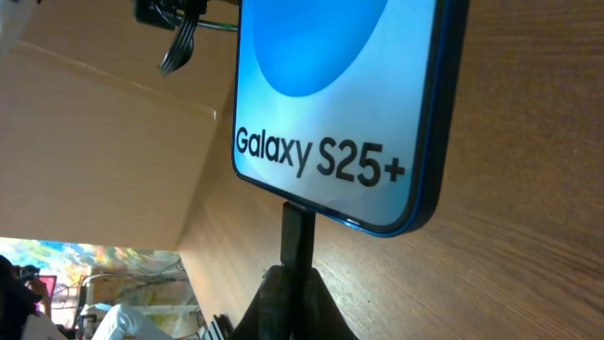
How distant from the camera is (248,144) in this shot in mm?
99

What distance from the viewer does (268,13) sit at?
0.286 ft

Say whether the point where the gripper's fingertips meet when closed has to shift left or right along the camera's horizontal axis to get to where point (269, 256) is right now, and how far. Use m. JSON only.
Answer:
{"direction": "left", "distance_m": 0.047}

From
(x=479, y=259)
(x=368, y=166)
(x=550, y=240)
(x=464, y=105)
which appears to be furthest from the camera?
(x=464, y=105)

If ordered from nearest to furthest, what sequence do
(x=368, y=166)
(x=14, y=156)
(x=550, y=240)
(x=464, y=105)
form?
1. (x=368, y=166)
2. (x=550, y=240)
3. (x=464, y=105)
4. (x=14, y=156)

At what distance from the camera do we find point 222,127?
764mm

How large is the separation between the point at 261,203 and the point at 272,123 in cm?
46.3

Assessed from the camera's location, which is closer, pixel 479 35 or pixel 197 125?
pixel 479 35

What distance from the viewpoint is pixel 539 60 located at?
25.0 cm

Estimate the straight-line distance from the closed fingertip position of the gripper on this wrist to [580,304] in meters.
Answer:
0.219

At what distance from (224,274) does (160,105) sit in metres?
0.408

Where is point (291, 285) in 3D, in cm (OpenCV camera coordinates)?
(-0.2, 3.2, 8.3)

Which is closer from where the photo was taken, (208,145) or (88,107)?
(88,107)

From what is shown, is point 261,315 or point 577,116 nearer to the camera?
point 261,315

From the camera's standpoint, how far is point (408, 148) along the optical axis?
0.056 m

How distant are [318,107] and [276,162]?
0.071ft

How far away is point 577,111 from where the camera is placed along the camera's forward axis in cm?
22.3

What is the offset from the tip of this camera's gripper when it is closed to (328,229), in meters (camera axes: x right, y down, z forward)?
(0.039, 0.043, 0.303)

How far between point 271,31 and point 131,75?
0.692 m

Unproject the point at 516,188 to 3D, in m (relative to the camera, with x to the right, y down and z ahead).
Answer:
(0.173, 0.016, 0.242)

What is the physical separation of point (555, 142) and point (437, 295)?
0.156 meters

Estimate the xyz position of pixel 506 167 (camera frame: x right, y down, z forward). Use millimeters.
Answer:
(171, -1, 251)

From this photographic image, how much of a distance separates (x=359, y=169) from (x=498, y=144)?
0.827ft

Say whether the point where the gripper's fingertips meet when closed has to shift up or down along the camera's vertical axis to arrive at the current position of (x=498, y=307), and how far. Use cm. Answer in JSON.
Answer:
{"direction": "down", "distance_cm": 7.2}

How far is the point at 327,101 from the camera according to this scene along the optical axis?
0.071m

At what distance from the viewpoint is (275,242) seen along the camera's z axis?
483mm

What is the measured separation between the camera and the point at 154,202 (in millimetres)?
771
